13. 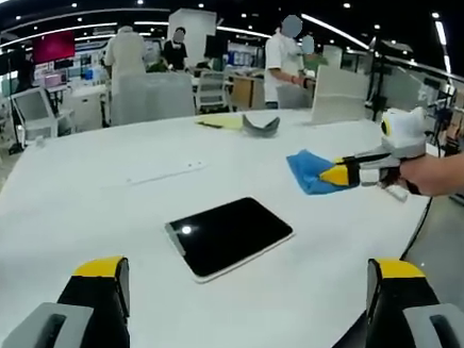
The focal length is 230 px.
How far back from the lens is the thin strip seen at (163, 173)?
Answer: Depth: 65.5cm.
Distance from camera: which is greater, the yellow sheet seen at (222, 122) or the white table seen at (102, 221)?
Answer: I think the yellow sheet.
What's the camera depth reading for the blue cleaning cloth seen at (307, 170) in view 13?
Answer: It's 35.2cm away.
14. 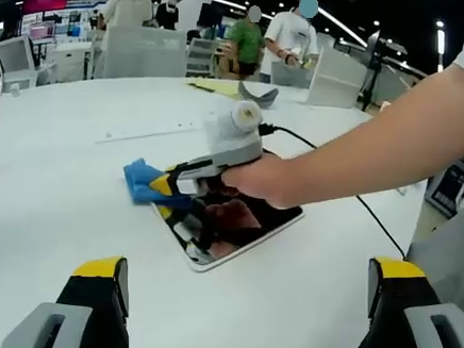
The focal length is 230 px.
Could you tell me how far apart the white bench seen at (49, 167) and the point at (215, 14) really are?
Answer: Looks like 403.8cm.
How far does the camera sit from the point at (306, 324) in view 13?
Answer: That's 27.0cm.
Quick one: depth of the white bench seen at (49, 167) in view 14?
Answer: About 33.4cm.
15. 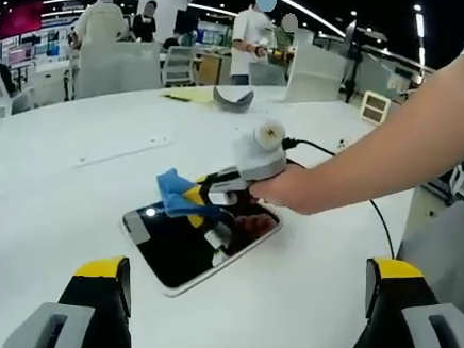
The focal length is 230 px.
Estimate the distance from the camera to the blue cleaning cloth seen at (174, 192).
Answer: About 39.2cm from the camera.
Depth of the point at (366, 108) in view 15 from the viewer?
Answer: The depth is 124.4cm.
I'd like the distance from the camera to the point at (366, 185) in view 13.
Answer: 31.8cm or so.
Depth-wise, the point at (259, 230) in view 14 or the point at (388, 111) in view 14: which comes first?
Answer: The point at (388, 111) in view 14 is nearer the lens.
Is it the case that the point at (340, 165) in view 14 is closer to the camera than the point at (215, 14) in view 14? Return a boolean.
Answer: true
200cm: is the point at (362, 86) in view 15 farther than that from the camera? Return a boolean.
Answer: true
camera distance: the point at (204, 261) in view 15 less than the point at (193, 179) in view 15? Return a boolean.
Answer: true
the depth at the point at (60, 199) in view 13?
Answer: 48.0cm.
